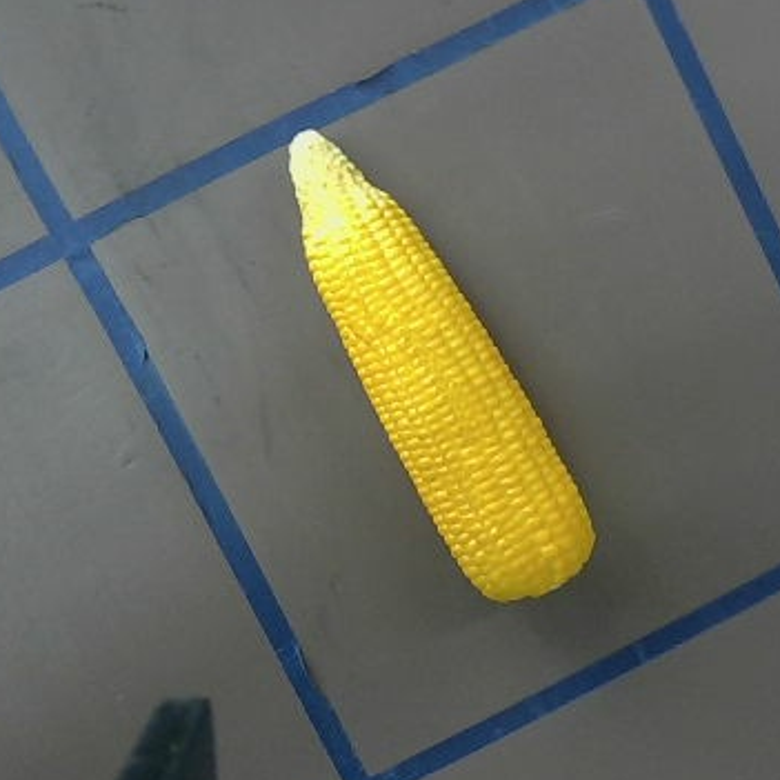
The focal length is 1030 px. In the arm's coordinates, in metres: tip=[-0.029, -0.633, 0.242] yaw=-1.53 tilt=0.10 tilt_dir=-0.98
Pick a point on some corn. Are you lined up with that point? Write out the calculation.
Corn: at (494, 485)
Spot straight below the gripper: (425, 485)
Error right in the image ~ 0.023 m
Error up in the image ~ 0.002 m
Image right, in the arm's axes = (cos(yaw), sin(yaw)) = (cos(-1.53), sin(-1.53)) = (0.041, -0.999)
Image up, in the arm's axes = (-sin(yaw), cos(yaw)) = (0.999, 0.041)
Move = error right * image right + error up * image up = 0.023 * (0.041, -0.999) + 0.002 * (0.999, 0.041) = (0.003, -0.023) m
Target = tip + move = (-0.029, -0.633) + (0.003, -0.023) = (-0.026, -0.656) m
Distance to move = sqrt(0.003**2 + (-0.023)**2) = 0.023 m
Lined up (within 0.02 m)? 0.023 >= 0.02, so no
